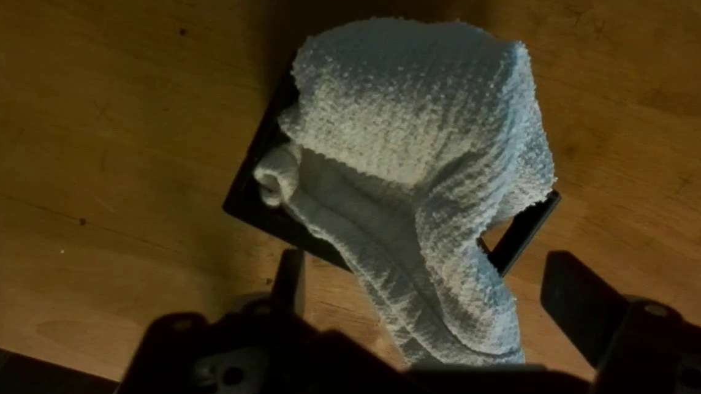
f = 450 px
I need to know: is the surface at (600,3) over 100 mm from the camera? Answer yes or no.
yes
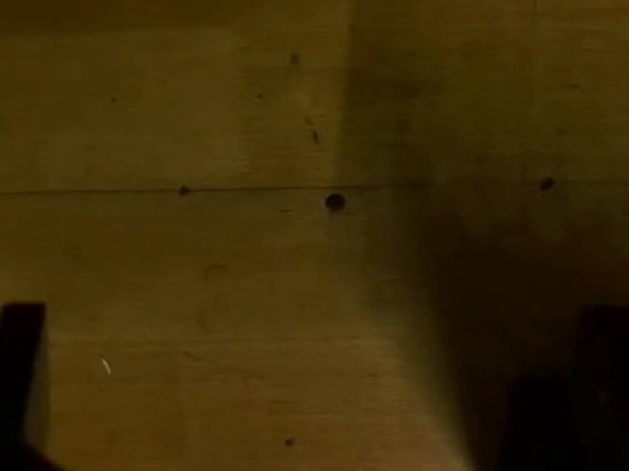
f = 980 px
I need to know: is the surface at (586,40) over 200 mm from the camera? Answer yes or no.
yes
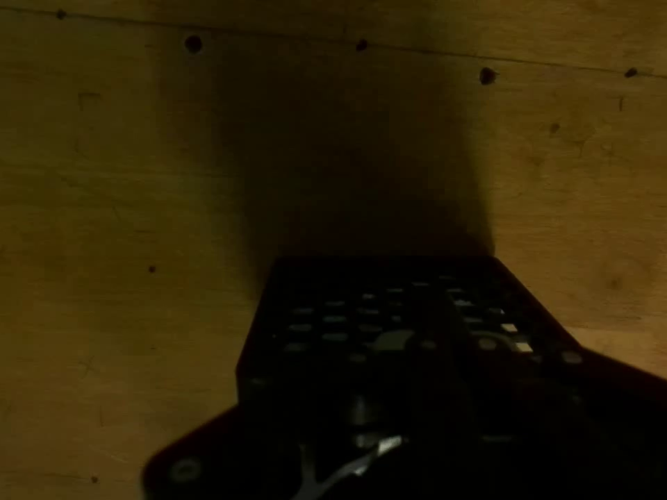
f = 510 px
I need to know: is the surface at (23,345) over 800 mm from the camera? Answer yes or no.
no
